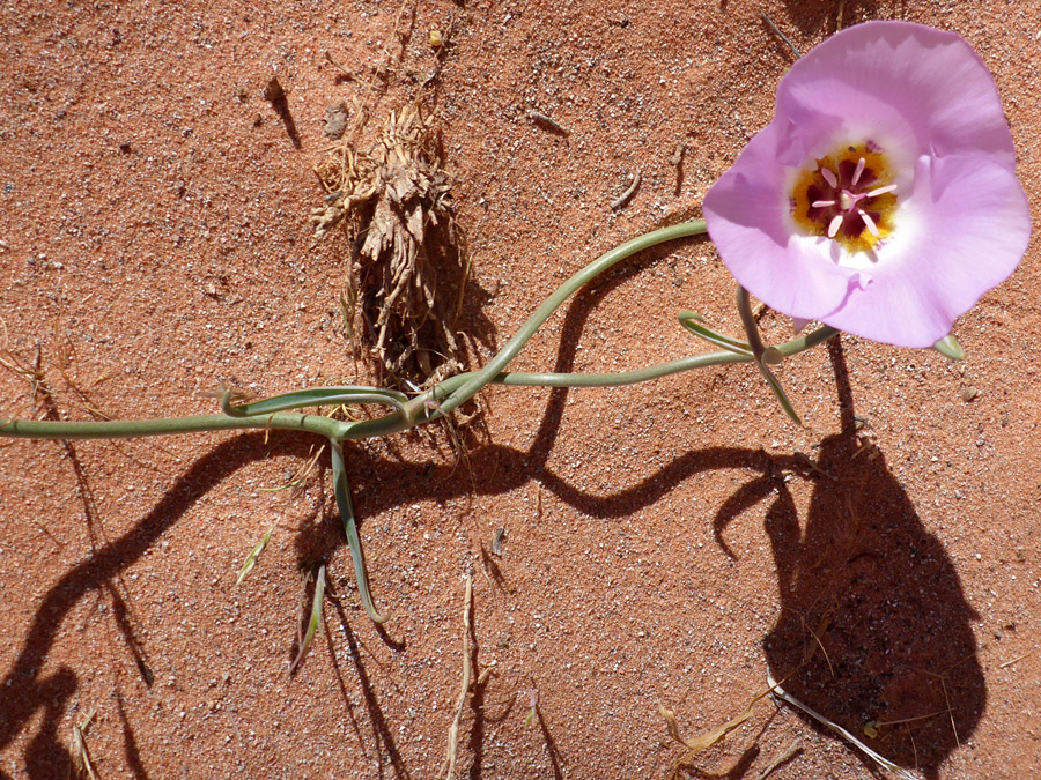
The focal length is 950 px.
Where along the depth axis is the dried plant debris located at (x=399, y=246), counting from the camera? No need to be exact.
=> 174 mm
Report the point-to-point distance between the green stem located at (x=560, y=298) and the spot at pixel (x=600, y=407). No need to be exact.
=> 25 mm
Order the green stem located at (x=560, y=298) and the flower petal located at (x=902, y=89) by distance to the camera: which is closest?
=> The flower petal
Please tell me the depth of the flower center as seen from the camera. No need to be exact.
=> 150 mm
Guess how far the spot at pixel (x=600, y=407) is from the lens. No need to be exact.
=> 188 mm
Give the depth of the spot at pixel (x=2, y=466) relative to the camera. No need to be exact.
=> 181 mm
Measure the straight-line distance from the flower center located at (x=847, y=197) to the flower petal located at (x=902, y=89). No need to be exact.
=> 18 mm
What is the depth value of the spot at pixel (x=187, y=530)? No need to be exact.
=> 184 mm
